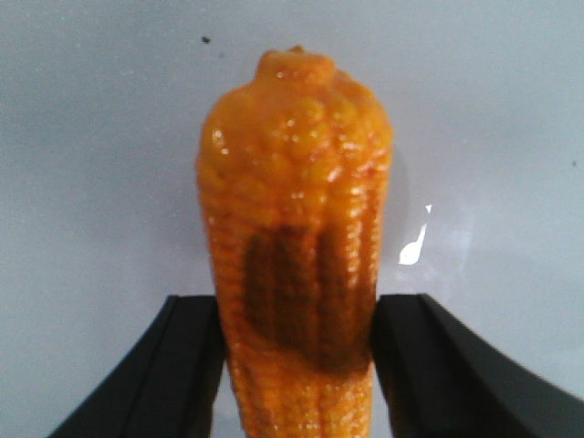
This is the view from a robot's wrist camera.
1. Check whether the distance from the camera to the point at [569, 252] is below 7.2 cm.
No.
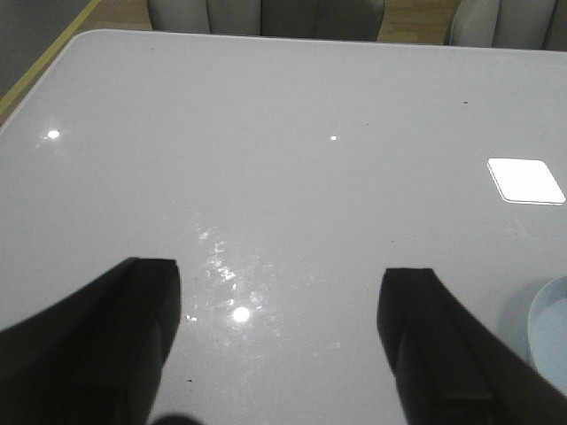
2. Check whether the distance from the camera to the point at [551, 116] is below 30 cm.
No.
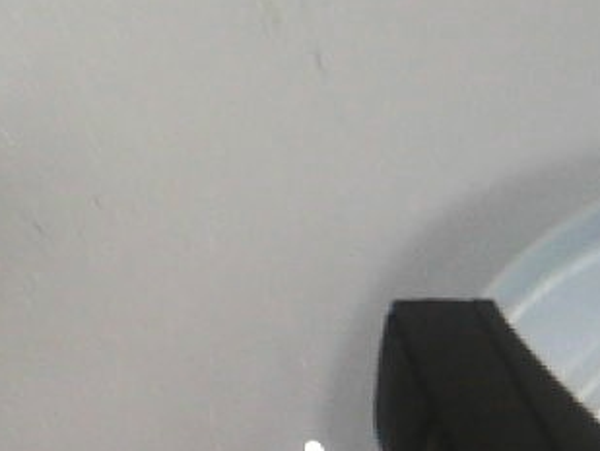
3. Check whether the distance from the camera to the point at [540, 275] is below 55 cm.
Yes.
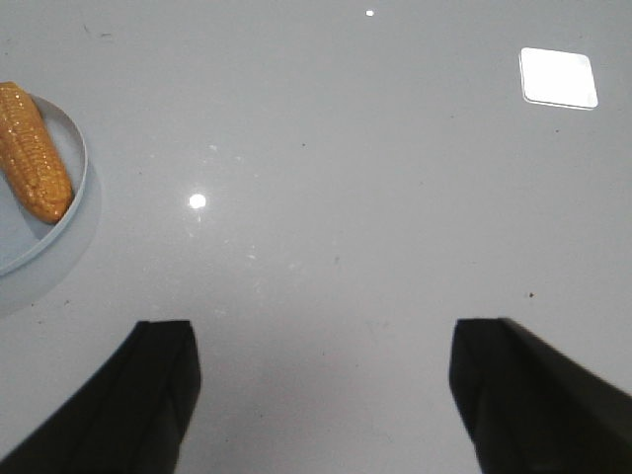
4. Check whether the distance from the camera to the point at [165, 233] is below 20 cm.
No.
